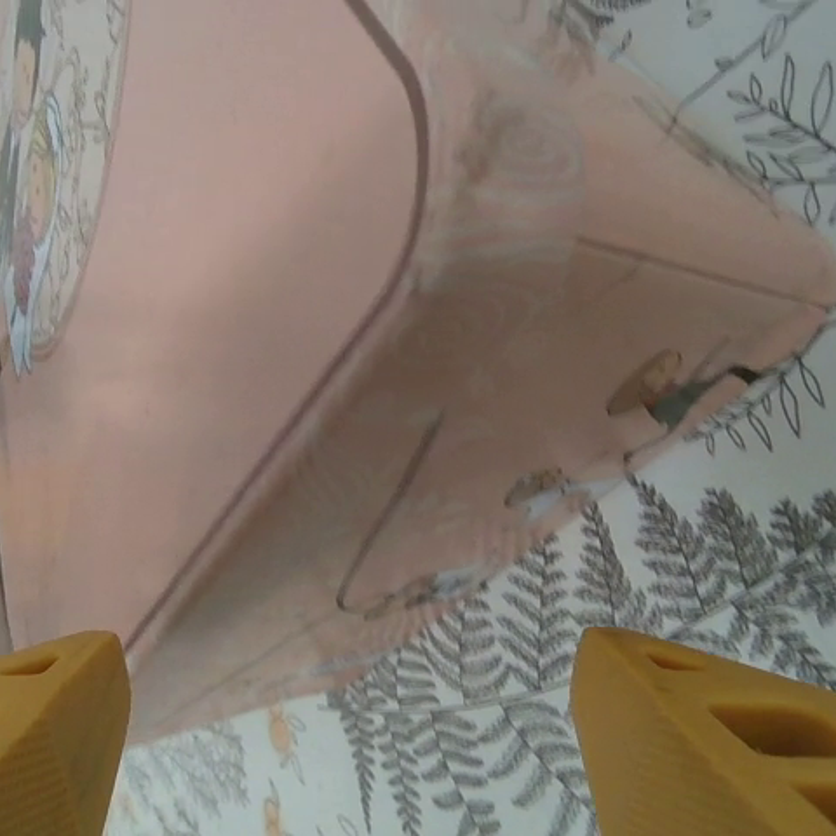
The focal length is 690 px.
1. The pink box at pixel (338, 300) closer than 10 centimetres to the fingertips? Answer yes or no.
Yes
